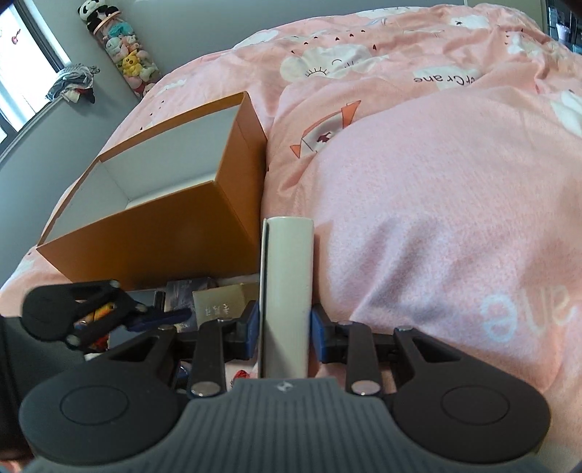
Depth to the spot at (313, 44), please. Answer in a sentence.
It's roughly 48.9cm from the lens.

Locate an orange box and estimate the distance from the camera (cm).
(153, 226), 22.5cm

